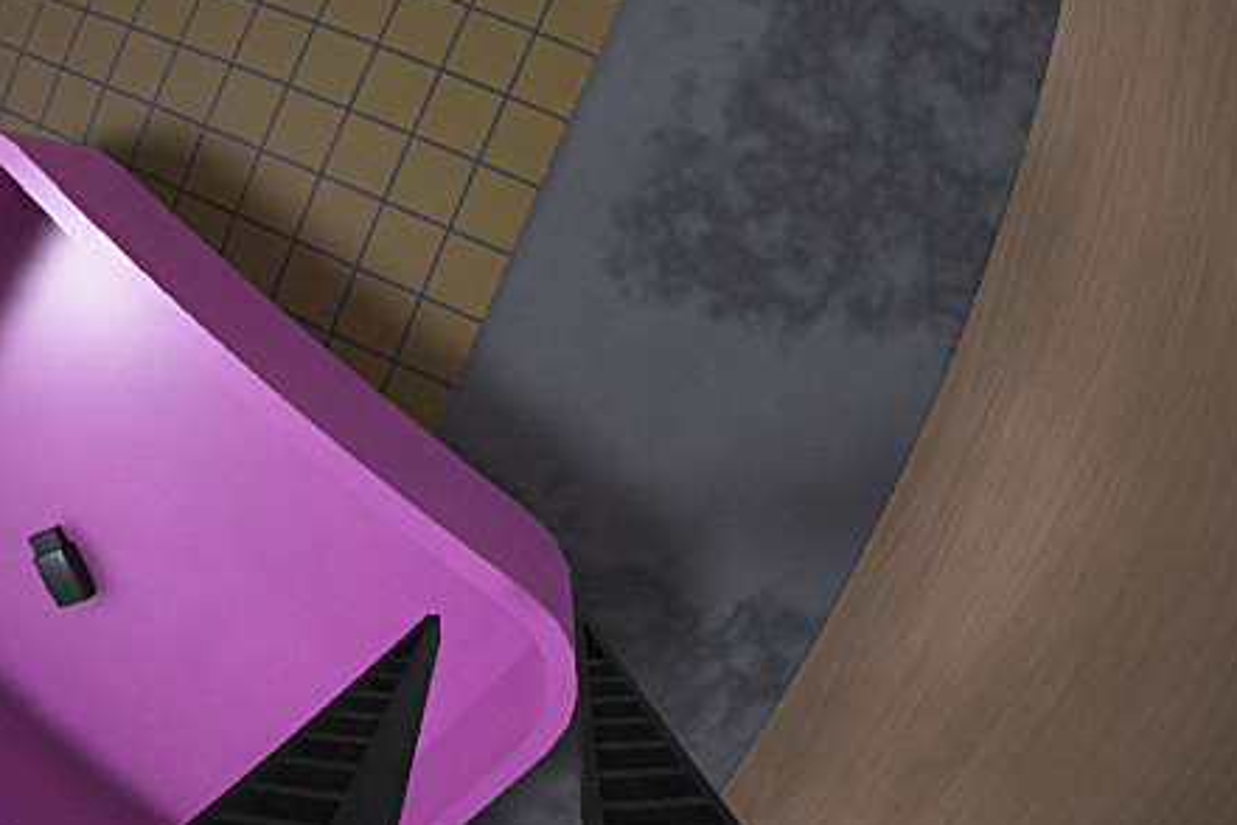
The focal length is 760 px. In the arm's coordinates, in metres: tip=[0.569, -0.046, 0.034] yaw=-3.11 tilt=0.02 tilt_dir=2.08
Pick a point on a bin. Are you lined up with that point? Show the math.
Bin: at (164, 512)
Going straight down, the gripper lands at: (511, 583)
Offset right in the image ≈ -0.112 m
Offset up in the image ≈ -0.004 m
Image right, in the arm's axes = (cos(yaw), sin(yaw)) = (cos(-3.11), sin(-3.11)) = (-1.000, -0.032)
Image up, in the arm's axes = (-sin(yaw), cos(yaw)) = (0.032, -1.000)
Move = offset right × image right + offset up × image up = -0.112 × (-1.000, -0.032) + (-0.004) × (0.032, -1.000) = (0.112, 0.008) m
New position = tip + move = (0.569, -0.046) + (0.112, 0.008) = (0.681, -0.038) m
Distance to move = √(0.112² + 0.008²) = 0.112 m
Lined up (within 0.02 m)? 0.112 ≥ 0.02, so no
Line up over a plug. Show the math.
Plug: at (63, 568)
Going straight down, the gripper lands at: (511, 583)
Offset right in the image ≈ -0.152 m
Offset up in the image ≈ -0.024 m
Image right, in the arm's axes = (cos(yaw), sin(yaw)) = (cos(-3.11), sin(-3.11)) = (-1.000, -0.032)
Image up, in the arm's axes = (-sin(yaw), cos(yaw)) = (0.032, -1.000)
Move = offset right × image right + offset up × image up = -0.152 × (-1.000, -0.032) + (-0.024) × (0.032, -1.000) = (0.151, 0.029) m
New position = tip + move = (0.569, -0.046) + (0.151, 0.029) = (0.720, -0.017) m
Distance to move = √(0.151² + 0.029²) = 0.154 m
Lined up before the move (within 0.02 m)? 0.154 ≥ 0.02, so no
